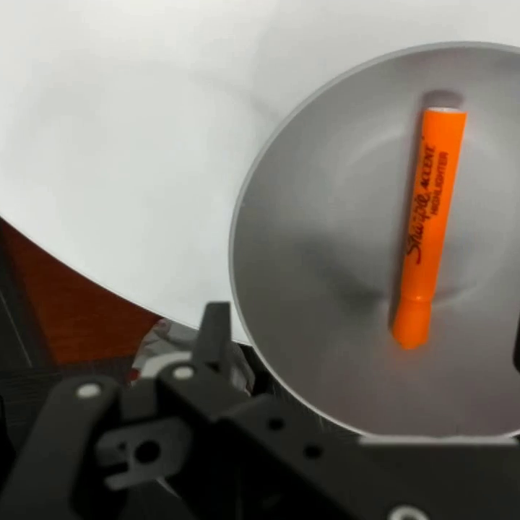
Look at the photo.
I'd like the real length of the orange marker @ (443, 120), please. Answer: Roughly 11.9 cm.
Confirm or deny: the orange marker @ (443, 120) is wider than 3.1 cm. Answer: no
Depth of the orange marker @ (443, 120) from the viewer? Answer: The depth is 22.7 cm.
